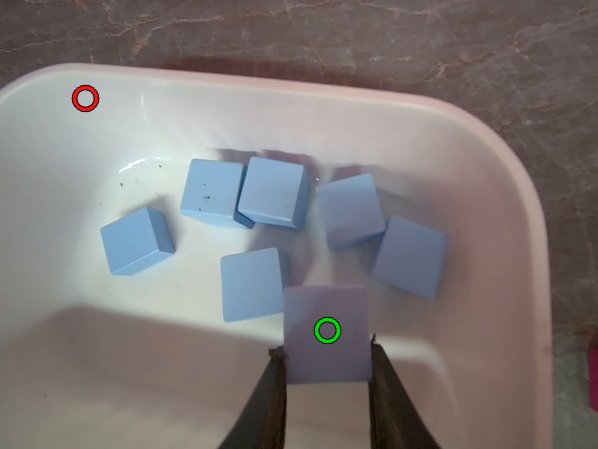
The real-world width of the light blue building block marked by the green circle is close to 30 mm.
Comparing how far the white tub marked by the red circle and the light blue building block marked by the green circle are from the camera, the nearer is the light blue building block.
